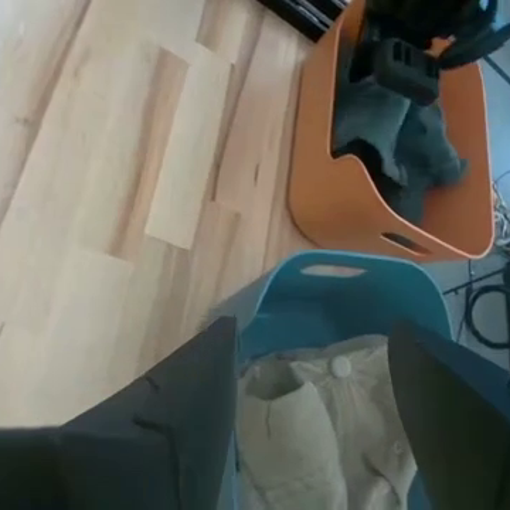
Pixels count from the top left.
> Tell me whether the jaws would still fall short of the blue basket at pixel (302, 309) once pushed 5 inches along their axis. Write 1 for yes and 0 for no.
1
